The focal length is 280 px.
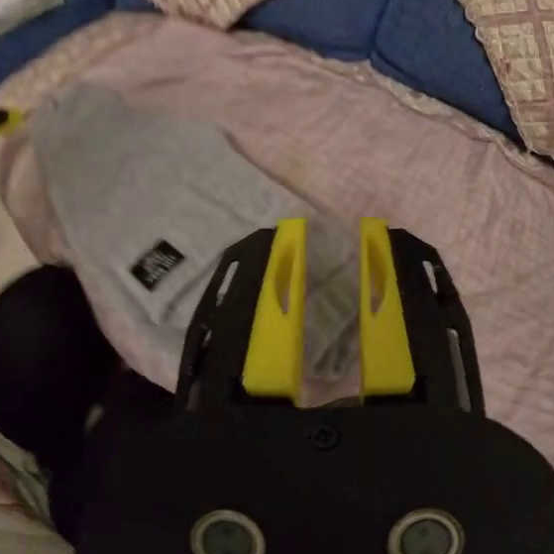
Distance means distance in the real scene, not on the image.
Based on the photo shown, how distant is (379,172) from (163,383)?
1.455 ft

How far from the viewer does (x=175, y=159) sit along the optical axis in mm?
423

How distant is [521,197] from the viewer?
372mm

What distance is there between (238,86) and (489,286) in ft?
1.95

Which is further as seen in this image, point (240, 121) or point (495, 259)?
point (240, 121)

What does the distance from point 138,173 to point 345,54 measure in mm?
565

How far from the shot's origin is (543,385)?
0.27m

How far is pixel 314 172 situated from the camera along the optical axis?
0.41 m

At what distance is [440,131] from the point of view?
1.425 feet

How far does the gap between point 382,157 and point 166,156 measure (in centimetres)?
36.7

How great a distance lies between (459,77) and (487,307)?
0.47 metres

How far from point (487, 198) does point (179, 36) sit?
2.897 feet

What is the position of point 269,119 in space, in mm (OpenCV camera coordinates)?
(-25, -281, 455)

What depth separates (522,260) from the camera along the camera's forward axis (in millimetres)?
334

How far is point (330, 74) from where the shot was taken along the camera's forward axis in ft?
1.66

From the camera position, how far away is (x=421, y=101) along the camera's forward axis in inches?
18.90

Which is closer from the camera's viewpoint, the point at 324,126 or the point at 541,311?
the point at 541,311

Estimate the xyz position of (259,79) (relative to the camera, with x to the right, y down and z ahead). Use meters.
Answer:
(-0.058, -0.409, 0.500)

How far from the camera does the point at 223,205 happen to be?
1.266 feet

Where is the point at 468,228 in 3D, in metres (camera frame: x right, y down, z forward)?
(0.293, -0.067, 0.356)
